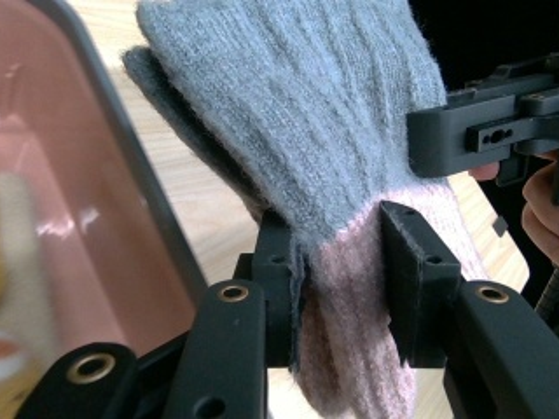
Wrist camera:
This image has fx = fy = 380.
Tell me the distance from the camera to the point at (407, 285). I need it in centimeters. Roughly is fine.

Roughly 8 cm.

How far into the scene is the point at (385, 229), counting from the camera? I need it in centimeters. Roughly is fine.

Roughly 9 cm.

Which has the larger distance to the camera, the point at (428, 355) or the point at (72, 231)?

The point at (72, 231).

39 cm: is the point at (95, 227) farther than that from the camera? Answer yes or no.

No.

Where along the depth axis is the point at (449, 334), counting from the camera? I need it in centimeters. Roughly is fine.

Roughly 7 cm.

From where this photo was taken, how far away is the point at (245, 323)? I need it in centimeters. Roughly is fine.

Roughly 6 cm.

